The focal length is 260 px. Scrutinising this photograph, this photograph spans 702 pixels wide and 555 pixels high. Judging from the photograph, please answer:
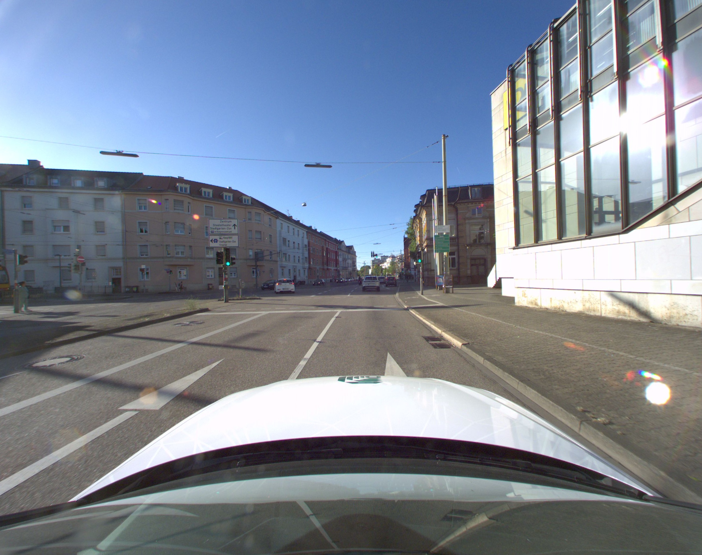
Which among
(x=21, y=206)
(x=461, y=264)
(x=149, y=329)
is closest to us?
(x=149, y=329)

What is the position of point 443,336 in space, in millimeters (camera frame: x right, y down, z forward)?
(2230, 1517, 6664)

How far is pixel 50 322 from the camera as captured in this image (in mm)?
10411

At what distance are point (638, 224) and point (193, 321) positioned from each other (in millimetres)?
13605

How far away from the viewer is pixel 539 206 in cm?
966

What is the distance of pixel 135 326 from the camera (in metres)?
8.42

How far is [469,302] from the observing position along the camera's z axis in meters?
12.3

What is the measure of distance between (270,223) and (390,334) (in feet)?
170

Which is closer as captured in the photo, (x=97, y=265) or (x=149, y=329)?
(x=149, y=329)

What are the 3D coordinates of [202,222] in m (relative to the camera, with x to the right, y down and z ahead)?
(-25.00, -8.54, 42.73)

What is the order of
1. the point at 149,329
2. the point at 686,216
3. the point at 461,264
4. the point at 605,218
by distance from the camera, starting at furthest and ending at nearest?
1. the point at 461,264
2. the point at 605,218
3. the point at 149,329
4. the point at 686,216

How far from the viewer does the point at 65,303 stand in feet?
66.9

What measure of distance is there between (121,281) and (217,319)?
4041cm

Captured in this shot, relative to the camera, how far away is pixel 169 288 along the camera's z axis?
3811 centimetres

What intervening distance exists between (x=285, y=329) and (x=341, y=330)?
1.65m

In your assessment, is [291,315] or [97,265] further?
[97,265]

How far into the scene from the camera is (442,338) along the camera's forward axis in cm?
647

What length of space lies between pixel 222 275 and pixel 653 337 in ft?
162

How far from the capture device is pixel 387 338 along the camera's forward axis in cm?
654

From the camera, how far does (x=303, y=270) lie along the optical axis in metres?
70.3

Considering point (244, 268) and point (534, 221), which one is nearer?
point (534, 221)

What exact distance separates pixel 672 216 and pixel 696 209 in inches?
15.4

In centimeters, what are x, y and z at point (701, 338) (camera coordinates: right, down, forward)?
(649, 115, 493)
